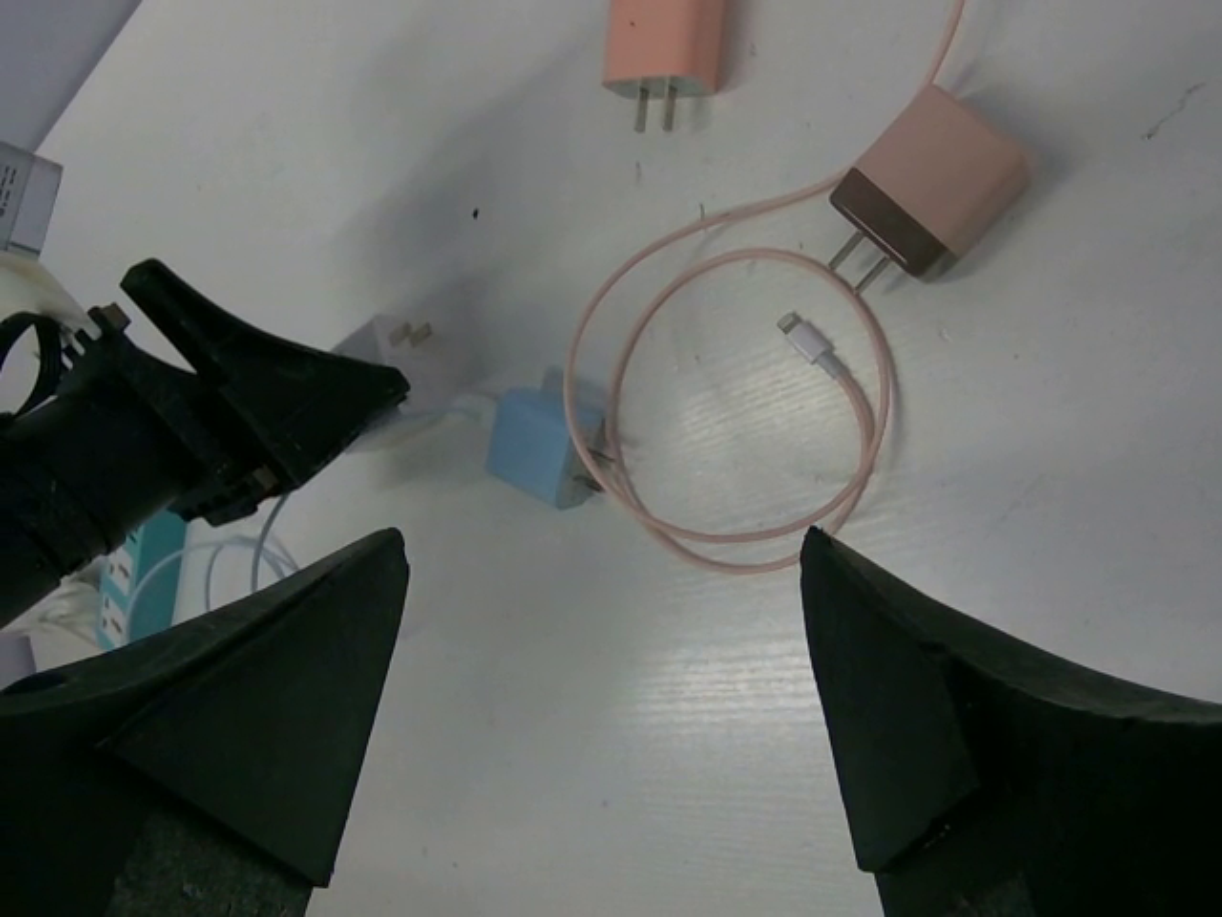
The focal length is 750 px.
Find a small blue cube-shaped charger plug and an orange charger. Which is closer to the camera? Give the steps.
Small blue cube-shaped charger plug: at (531, 457), depth ≈ 32.1 cm
Orange charger: at (663, 42), depth ≈ 26.8 cm
Comparison: 26.8 < 32.1
Closer: orange charger
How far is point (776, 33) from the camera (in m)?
0.272
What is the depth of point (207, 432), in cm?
28.3
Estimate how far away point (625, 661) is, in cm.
33.9
